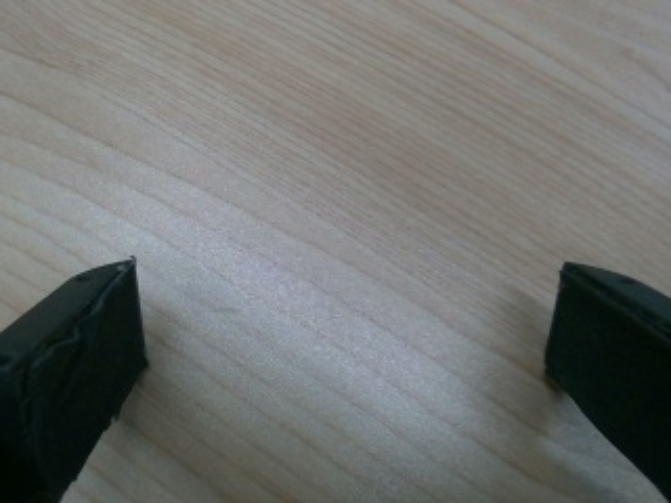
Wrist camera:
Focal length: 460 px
1. camera to pixel (x=615, y=327) distance pls
Give it in centimetres. Round it. Spell it out.
Seven centimetres.
2. From where this photo was taken, how far away is pixel (x=49, y=327) in centimetres? Round it. Spell it out.
Six centimetres.
3. Which one is deeper in the image, pixel (x=630, y=332) or pixel (x=265, y=351)?
Pixel (x=265, y=351).
4. Depth comparison between pixel (x=76, y=426) and pixel (x=248, y=193): which is farther?
Pixel (x=248, y=193).
5. Work out how far pixel (x=630, y=332) is from pixel (x=76, y=426). Give it in centimetres. Round it. Spell it out.
Eight centimetres.
